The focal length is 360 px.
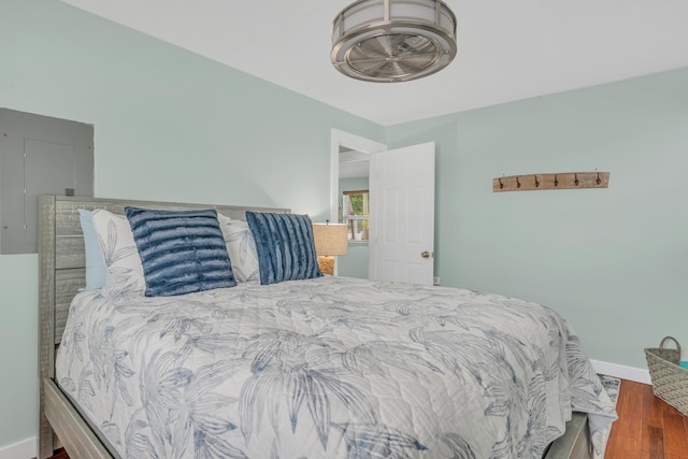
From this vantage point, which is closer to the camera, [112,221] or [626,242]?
[112,221]

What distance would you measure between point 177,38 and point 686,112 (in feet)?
11.8

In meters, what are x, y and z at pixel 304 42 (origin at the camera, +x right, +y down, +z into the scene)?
(-0.25, -1.21, 2.33)

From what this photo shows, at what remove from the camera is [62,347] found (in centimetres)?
174

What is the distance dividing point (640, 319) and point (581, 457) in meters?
1.94

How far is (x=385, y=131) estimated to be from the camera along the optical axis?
13.9 feet

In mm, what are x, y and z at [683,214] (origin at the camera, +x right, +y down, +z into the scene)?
(2493, -111, 2660)

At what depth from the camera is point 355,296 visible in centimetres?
170

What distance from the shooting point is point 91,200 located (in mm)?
1938

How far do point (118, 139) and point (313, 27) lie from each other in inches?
51.7

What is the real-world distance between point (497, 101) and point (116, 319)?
11.2 feet

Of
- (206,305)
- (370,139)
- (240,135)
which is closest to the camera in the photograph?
(206,305)

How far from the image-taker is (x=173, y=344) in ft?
3.43

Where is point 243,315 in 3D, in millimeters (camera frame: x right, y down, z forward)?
(-360, 308, 1297)

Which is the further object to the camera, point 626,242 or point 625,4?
point 626,242

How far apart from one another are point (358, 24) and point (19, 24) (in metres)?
1.70

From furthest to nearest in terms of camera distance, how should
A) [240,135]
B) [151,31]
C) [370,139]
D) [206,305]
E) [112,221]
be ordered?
[370,139] > [240,135] > [151,31] > [112,221] > [206,305]

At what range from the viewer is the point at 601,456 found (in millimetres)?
1750

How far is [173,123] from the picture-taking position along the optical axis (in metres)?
2.34

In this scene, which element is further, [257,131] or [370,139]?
[370,139]

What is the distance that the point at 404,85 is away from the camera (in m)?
3.01

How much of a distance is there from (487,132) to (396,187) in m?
1.04

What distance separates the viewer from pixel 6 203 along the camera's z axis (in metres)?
1.74
